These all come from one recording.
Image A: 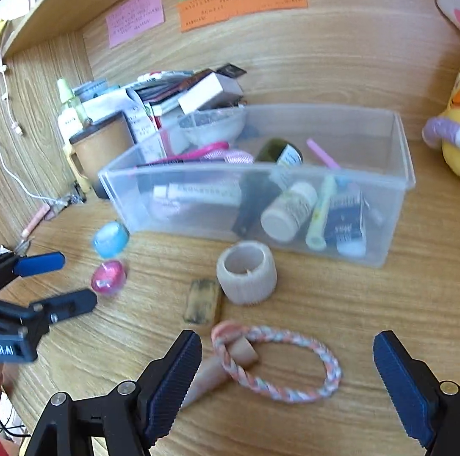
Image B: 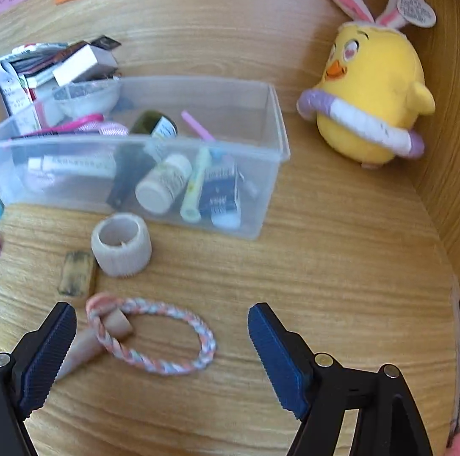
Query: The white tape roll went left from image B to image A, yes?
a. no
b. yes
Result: a
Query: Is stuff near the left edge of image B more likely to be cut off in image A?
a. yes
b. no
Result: b
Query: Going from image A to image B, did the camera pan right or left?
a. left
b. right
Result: b
